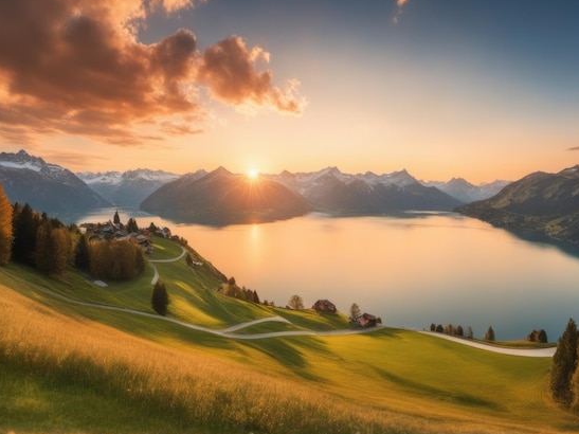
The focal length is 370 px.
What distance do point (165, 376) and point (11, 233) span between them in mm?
49543

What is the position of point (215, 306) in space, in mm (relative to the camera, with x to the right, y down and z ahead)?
(-14592, 17717, 73395)

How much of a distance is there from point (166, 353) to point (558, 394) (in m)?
42.0

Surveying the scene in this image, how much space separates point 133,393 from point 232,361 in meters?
20.2

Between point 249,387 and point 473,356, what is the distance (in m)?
56.8

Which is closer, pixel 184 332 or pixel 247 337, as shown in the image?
pixel 184 332

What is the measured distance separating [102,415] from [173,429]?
2.36 m

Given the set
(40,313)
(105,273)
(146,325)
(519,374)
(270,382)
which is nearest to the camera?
(270,382)

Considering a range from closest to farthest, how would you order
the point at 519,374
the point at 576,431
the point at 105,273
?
1. the point at 576,431
2. the point at 519,374
3. the point at 105,273

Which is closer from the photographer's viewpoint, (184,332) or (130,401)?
(130,401)

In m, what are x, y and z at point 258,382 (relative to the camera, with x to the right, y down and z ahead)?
(-1.57, 8.54, 19.06)

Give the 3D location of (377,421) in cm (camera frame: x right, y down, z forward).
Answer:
(398, 928, 1665)

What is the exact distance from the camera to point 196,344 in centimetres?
3907

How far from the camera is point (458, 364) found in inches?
2154

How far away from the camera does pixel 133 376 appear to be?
1440cm

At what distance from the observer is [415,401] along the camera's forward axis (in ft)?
105

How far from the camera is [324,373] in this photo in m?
39.8

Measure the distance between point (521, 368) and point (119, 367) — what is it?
57.9m

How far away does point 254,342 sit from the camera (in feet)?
163

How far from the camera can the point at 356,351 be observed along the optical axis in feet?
192

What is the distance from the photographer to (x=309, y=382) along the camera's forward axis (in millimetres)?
31937

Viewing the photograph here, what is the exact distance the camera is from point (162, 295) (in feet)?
186
